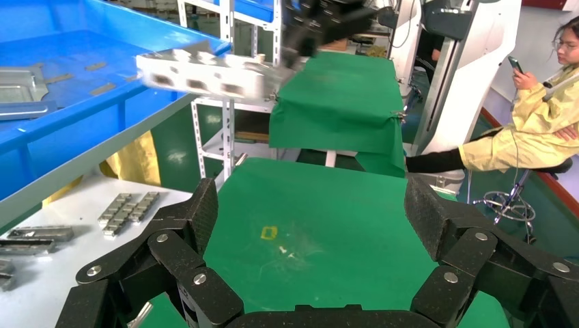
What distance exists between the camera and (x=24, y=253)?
0.546 meters

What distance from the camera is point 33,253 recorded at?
1.798 ft

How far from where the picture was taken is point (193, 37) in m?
0.501
